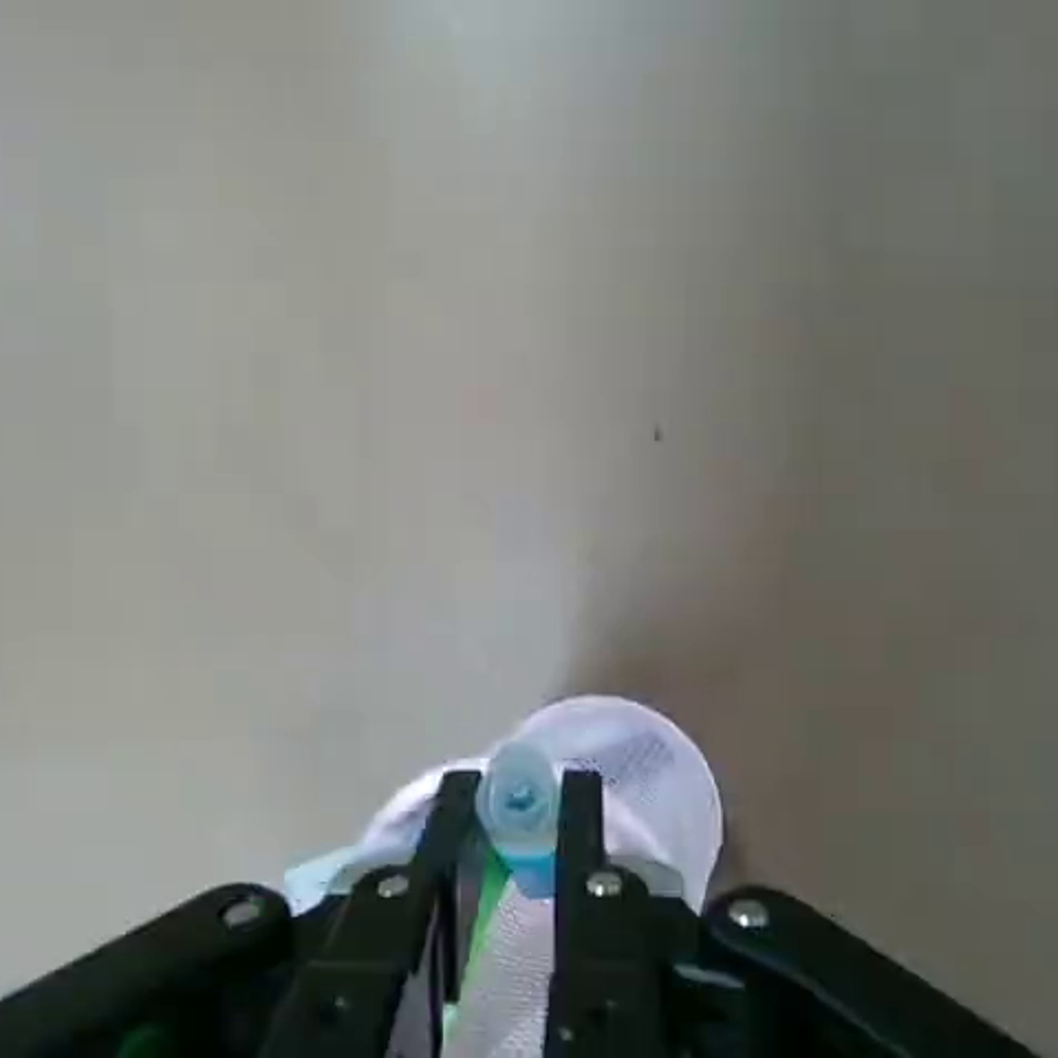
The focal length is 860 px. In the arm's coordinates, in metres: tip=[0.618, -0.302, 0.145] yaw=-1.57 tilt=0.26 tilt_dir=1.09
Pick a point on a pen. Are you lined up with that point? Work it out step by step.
Pen: pixel (521, 807)
Spot straight below the gripper: (525, 818)
Gap right in the picture ~ 0.002 m
Gap up in the picture ~ 0.004 m
Picture right, in the arm's axes = (cos(yaw), sin(yaw)) = (cos(-1.57), sin(-1.57)) = (0.001, -1.000)
Picture up, in the arm's axes = (-sin(yaw), cos(yaw)) = (1.000, 0.001)
Move = gap right * picture right + gap up * picture up = 0.002 * (0.001, -1.000) + 0.004 * (1.000, 0.001) = (0.004, -0.002) m
Goal = tip + move = (0.618, -0.302) + (0.004, -0.002) = (0.622, -0.304) m
Length of the move = sqrt(0.004**2 + (-0.002)**2) = 0.004 m
Lined up (within 0.02 m)? 0.004 < 0.02, so yes
